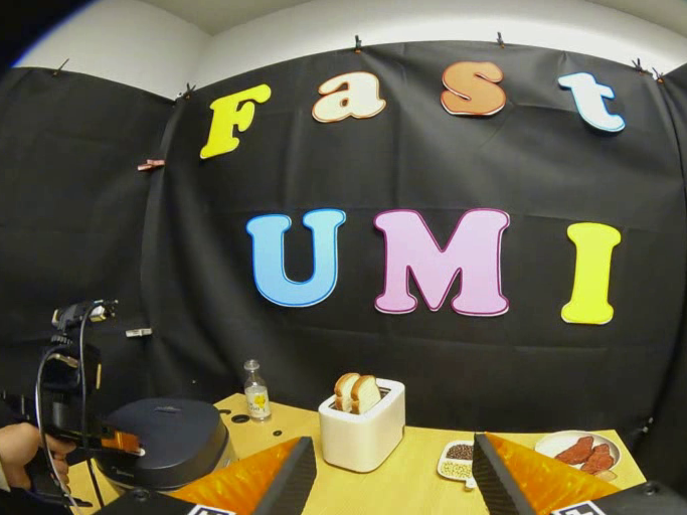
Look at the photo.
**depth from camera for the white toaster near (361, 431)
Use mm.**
about 497 millimetres

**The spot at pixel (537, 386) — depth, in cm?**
about 68.1 centimetres

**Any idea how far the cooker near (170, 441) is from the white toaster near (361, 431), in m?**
about 0.334 metres

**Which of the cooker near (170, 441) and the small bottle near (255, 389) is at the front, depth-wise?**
the cooker

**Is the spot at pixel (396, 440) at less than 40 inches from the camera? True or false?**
true

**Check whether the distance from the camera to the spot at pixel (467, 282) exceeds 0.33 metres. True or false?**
true

